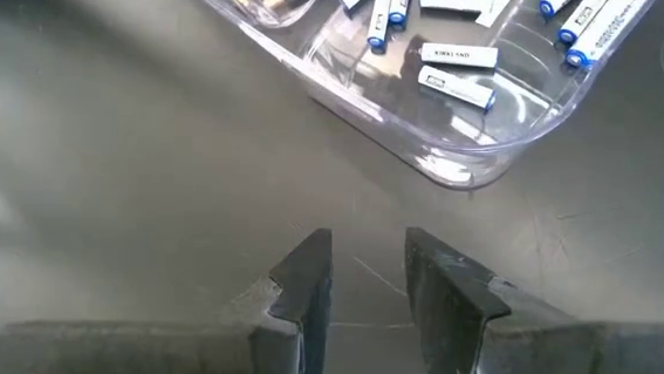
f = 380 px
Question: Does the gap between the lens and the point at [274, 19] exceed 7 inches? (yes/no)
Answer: yes

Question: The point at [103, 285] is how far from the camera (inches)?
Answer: 10.6 inches

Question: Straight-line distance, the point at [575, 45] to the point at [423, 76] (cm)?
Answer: 7.9 centimeters

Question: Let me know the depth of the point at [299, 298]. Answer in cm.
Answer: 6.6 centimeters

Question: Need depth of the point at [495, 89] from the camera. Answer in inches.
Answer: 8.5 inches

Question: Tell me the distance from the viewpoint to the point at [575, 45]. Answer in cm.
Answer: 19.8 centimeters

